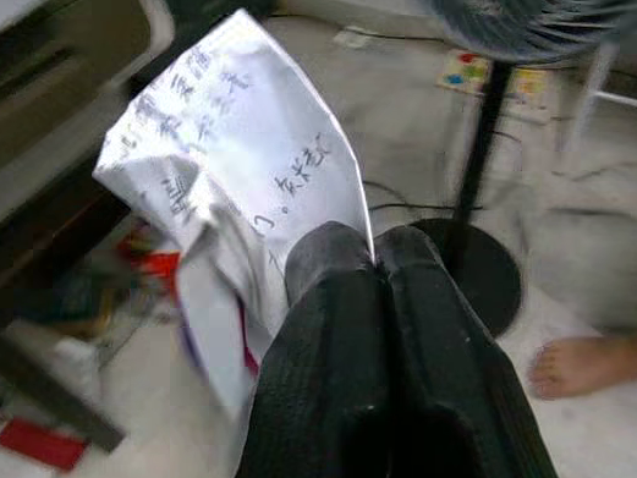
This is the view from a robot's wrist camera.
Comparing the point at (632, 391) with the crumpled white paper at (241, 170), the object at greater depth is the point at (632, 391).
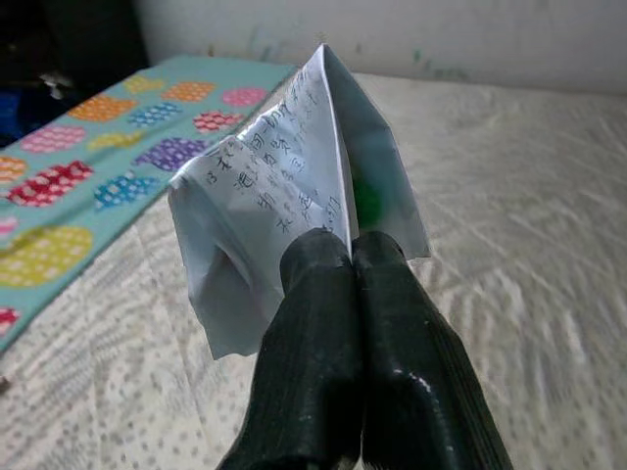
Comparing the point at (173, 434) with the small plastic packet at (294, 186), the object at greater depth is the point at (173, 434).
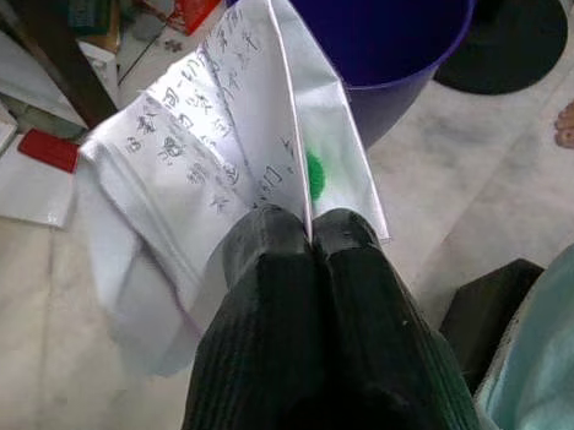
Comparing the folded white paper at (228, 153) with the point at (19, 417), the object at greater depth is the point at (19, 417).
